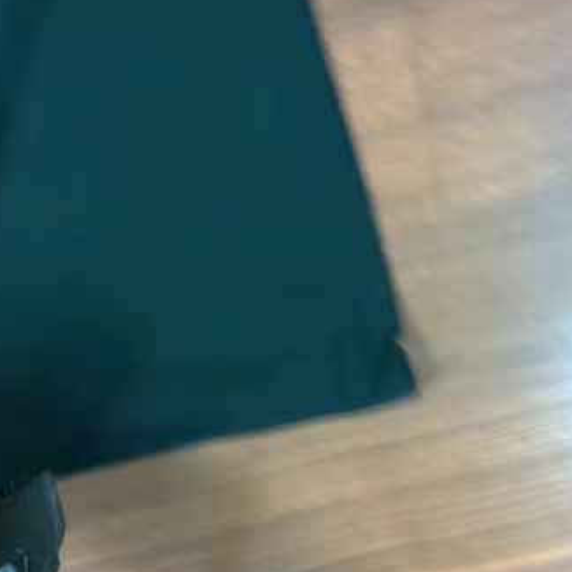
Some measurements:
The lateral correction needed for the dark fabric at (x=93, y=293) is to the left.
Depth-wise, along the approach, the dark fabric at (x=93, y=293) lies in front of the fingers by 220 millimetres.
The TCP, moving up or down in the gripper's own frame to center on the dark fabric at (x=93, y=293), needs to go 65 millimetres down.
